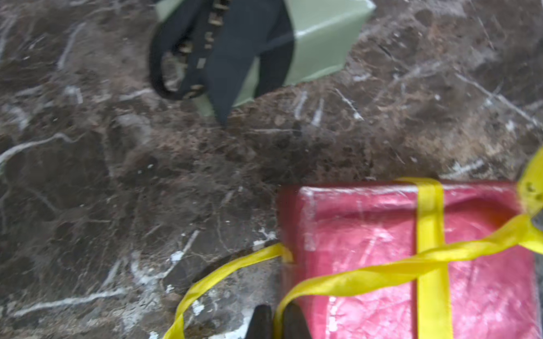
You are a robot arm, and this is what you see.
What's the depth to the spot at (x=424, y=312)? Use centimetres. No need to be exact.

14cm

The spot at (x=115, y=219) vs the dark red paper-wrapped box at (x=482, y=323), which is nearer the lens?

The dark red paper-wrapped box at (x=482, y=323)

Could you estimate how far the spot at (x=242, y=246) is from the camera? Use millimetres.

219mm

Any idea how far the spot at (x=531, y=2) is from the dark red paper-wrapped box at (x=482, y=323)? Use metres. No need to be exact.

0.28m

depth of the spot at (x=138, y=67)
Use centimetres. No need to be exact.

23cm

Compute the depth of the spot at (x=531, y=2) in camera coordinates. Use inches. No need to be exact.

10in

